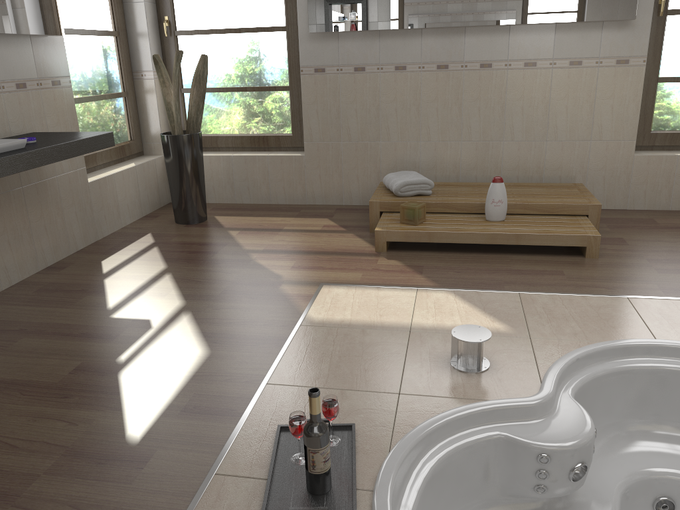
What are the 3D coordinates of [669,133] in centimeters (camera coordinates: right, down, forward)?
(238, -88, 426)

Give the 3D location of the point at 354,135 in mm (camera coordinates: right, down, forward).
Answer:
(110, -921, 4527)

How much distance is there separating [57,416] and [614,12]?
3.96 meters

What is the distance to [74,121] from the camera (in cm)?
372

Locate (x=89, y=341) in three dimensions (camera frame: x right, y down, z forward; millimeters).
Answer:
(-1088, 376, 2556)

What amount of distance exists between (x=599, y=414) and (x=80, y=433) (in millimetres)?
1934

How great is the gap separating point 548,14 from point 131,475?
3.74m

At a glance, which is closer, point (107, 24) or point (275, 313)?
point (275, 313)

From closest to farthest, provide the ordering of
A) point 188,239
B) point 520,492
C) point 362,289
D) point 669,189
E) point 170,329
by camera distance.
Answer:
point 520,492 → point 170,329 → point 362,289 → point 188,239 → point 669,189

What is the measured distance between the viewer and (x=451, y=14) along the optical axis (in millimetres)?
4049

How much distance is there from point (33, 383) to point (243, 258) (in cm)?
151

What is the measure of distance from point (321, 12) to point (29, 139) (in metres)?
2.24

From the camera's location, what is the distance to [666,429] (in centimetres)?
237

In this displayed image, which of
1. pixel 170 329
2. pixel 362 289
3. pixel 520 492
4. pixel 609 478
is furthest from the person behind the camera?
pixel 362 289

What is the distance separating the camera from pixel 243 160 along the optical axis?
4759 mm

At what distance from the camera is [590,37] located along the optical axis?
4.01m

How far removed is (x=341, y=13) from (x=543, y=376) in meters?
3.05

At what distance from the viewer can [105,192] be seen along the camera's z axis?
160 inches

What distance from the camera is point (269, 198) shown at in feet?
15.8

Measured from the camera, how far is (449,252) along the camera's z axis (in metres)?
3.53

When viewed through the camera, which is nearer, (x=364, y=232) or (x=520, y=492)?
(x=520, y=492)

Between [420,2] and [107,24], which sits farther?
[107,24]

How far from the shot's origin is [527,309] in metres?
2.73
